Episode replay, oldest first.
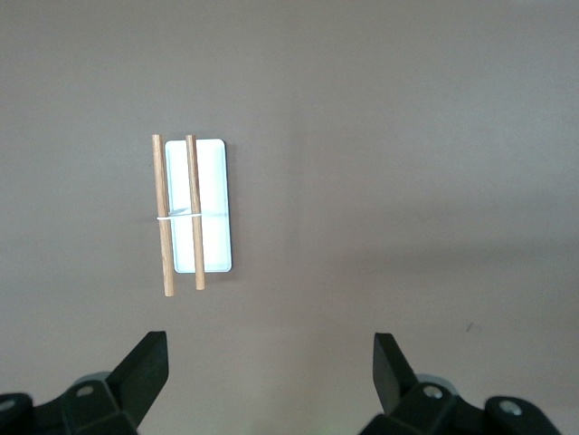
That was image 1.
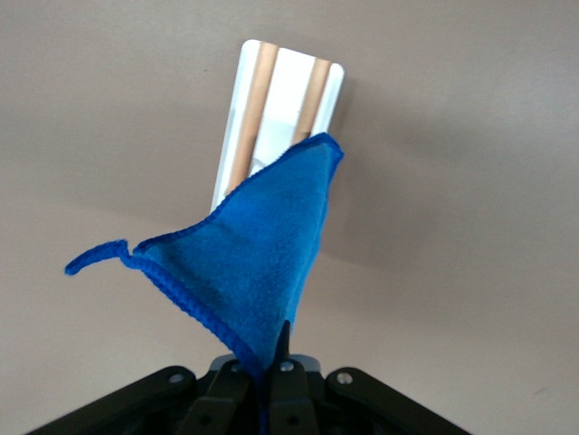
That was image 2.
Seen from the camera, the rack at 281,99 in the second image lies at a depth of 306mm.
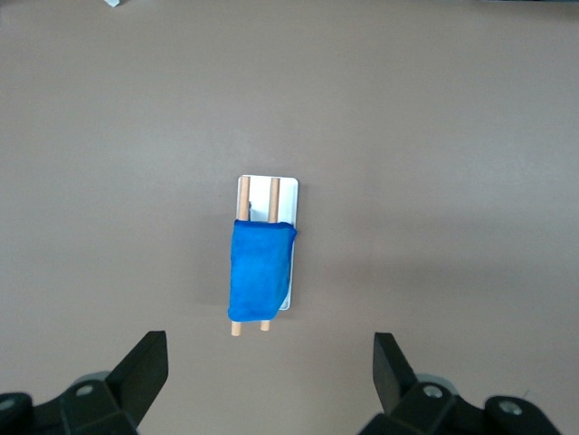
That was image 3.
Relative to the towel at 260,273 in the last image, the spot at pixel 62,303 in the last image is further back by 150mm.
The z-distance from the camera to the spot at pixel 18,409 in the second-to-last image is 573mm.
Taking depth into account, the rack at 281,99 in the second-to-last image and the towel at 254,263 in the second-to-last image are 169mm apart.
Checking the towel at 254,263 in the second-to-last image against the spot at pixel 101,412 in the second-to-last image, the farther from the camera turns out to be the towel at 254,263 in the second-to-last image.
